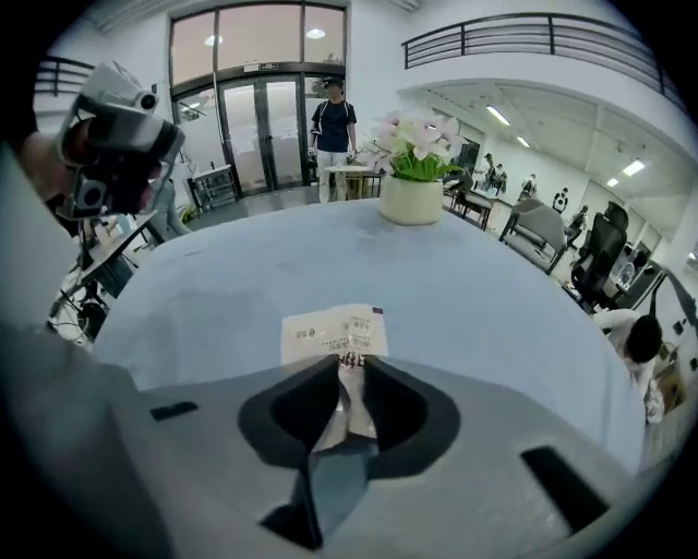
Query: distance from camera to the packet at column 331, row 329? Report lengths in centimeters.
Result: approximately 13.6 cm
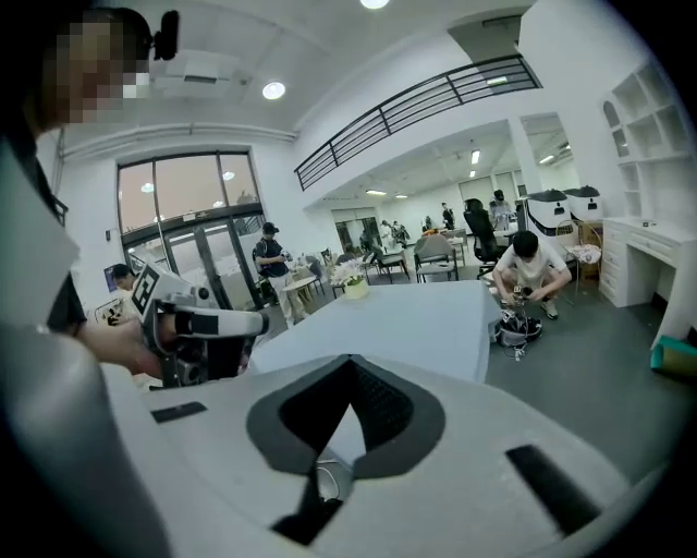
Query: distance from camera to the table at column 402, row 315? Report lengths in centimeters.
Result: approximately 54.6 cm
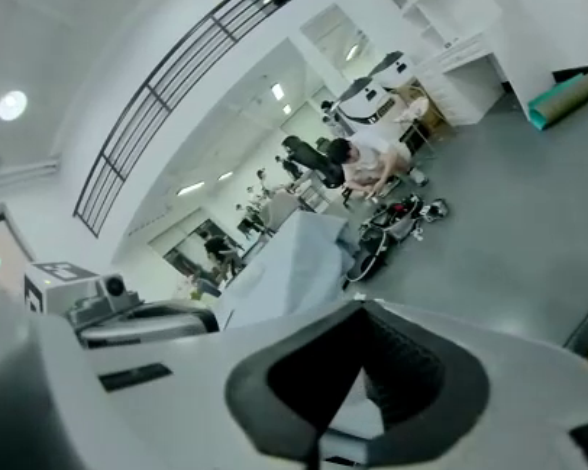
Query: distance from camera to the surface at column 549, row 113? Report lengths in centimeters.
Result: approximately 58.6 cm
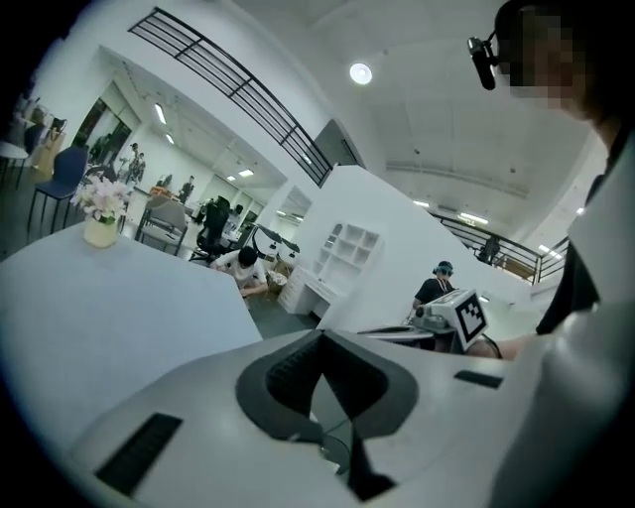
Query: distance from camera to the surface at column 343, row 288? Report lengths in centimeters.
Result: approximately 252.5 cm
